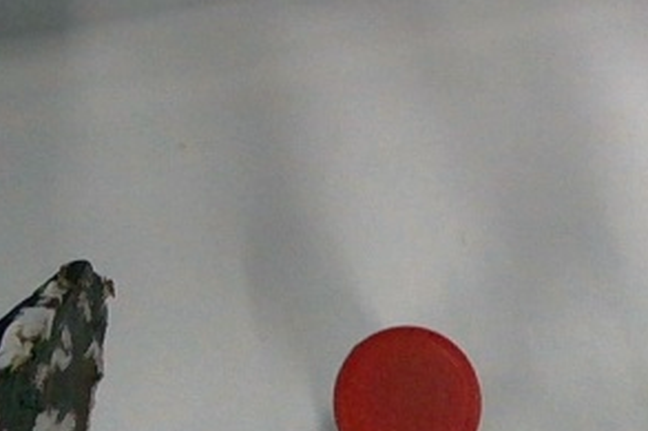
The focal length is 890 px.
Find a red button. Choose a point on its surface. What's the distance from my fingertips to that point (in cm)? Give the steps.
Where the fingertips would meet: at (478, 286), depth: about 10.0 cm
Red button: at (405, 387), depth: about 22.7 cm
Ahead = object depth - fingertip depth = 22.7 - 10.0 = 12.7 cm
Right of the fingertips: about -0.8 cm
Down from the fingertips: about 5.5 cm
Total distance = sqrt(ahead^2 + right^2 + down^2) = sqrt(12.7^2 + (-0.8)^2 + 5.5^2) = 13.9 cm
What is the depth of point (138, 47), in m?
0.388
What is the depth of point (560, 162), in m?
0.348
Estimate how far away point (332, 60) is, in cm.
38.0
